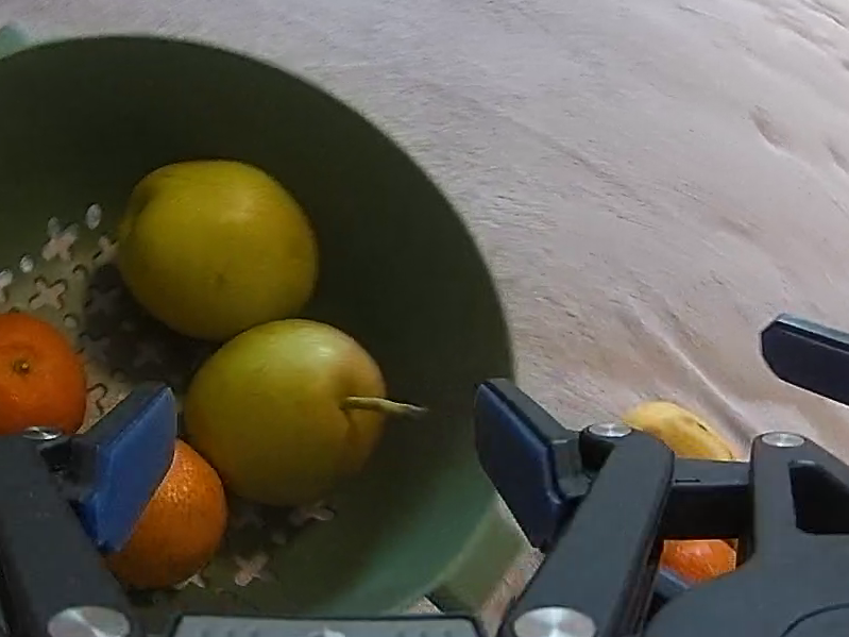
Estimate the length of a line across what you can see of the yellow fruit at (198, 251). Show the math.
Actual size: about 6.3 cm
Endpoints: (125, 279), (302, 212)
Size in pixels = sqrt((302 - 125)^2 + (279 - 212)^2) = 189 px
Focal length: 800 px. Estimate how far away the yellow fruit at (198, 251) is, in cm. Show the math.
Distance = focal length * actual size / size in pixels = 800 * 6.3 / 189 = 26.7 cm
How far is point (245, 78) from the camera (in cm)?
26.9
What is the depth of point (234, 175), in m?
0.261
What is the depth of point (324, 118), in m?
0.274
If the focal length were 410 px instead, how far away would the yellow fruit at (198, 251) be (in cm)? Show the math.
Distance = focal length * actual size / size in pixels = 410 * 6.3 / 189 = 13.7 cm
